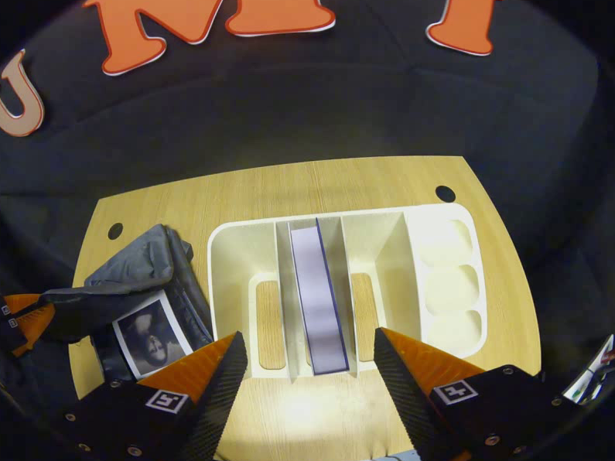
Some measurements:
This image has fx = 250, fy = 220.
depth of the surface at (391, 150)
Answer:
I'd estimate 59 centimetres.
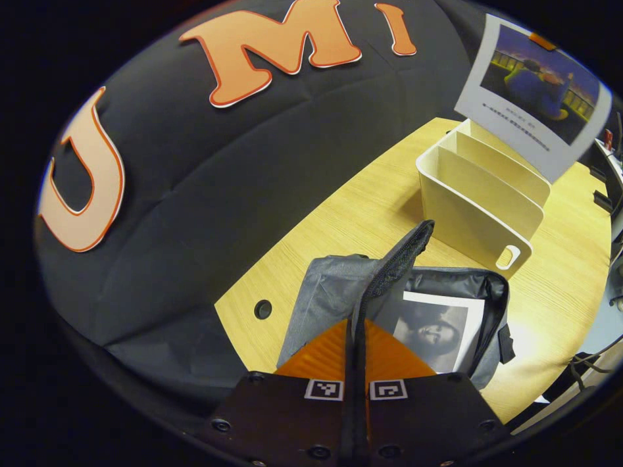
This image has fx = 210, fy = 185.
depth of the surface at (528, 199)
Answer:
I'd estimate 20 centimetres.
